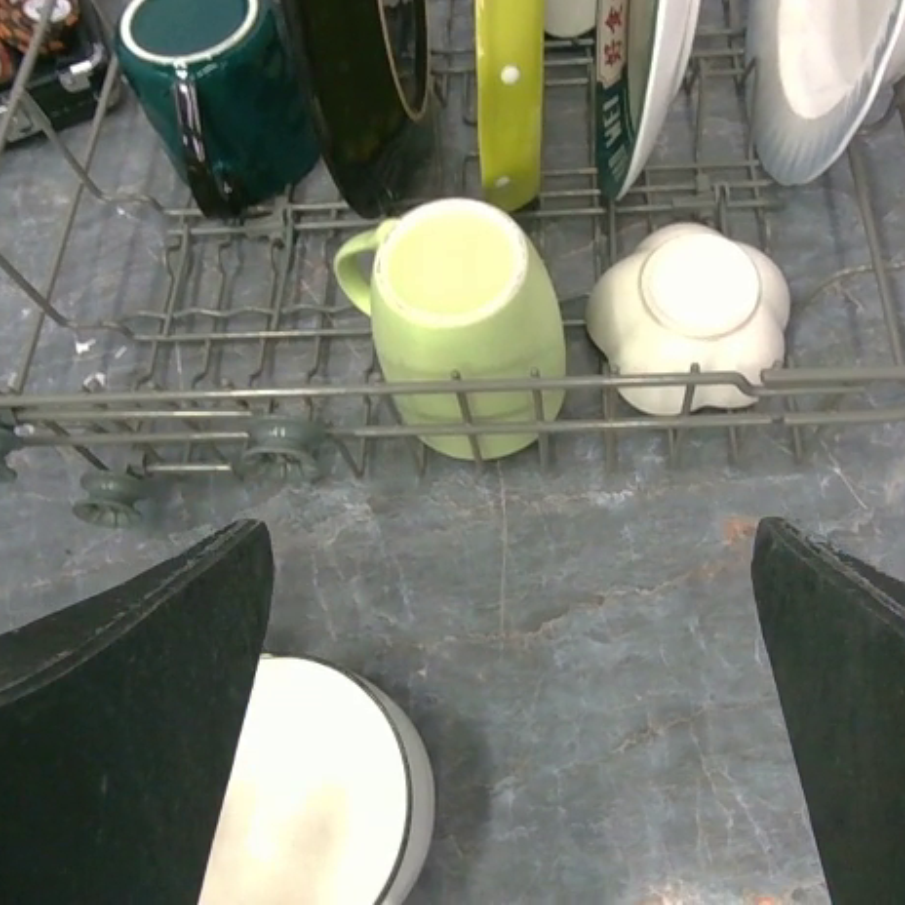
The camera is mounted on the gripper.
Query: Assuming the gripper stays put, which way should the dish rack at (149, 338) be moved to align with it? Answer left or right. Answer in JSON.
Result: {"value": "right"}
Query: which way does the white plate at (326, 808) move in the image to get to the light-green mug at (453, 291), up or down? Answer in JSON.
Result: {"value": "up"}
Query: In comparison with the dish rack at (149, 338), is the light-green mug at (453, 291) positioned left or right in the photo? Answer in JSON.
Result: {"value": "right"}
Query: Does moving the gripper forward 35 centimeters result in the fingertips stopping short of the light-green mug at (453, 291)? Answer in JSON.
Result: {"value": false}
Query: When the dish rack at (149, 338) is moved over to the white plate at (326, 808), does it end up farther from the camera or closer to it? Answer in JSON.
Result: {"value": "closer"}
